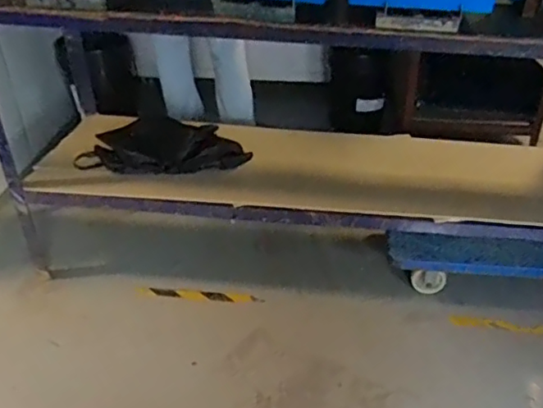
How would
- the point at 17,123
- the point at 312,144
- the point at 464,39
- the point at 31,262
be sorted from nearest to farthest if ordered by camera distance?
the point at 464,39, the point at 31,262, the point at 312,144, the point at 17,123

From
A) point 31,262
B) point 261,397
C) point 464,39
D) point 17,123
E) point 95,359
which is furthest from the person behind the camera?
point 17,123

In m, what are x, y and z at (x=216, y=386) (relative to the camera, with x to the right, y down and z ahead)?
(-0.136, 0.454, 1.386)

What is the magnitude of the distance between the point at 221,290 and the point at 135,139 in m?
0.554

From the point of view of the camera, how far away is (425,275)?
5.356 ft

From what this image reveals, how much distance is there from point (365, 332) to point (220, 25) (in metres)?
0.833

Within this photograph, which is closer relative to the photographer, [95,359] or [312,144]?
[95,359]

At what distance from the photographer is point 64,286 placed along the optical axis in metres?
1.688

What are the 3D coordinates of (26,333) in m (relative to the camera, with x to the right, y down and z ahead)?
(-0.658, 0.354, 1.577)

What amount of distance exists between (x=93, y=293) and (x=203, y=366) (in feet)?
1.426

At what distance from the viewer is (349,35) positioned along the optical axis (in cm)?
124.0

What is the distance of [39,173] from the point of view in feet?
5.707

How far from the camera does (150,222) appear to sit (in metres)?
2.088

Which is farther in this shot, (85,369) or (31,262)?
(31,262)

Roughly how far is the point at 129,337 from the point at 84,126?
718mm

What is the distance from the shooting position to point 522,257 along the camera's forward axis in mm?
1515

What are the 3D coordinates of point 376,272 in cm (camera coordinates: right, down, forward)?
(38.0, 24.8, 197.1)

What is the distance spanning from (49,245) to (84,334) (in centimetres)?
55.9

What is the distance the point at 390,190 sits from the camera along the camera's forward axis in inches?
67.16

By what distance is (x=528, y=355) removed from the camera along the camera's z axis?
145.6 centimetres

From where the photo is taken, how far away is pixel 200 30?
127.2cm

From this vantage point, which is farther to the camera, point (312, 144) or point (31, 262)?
point (312, 144)

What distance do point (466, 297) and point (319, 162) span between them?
765 mm
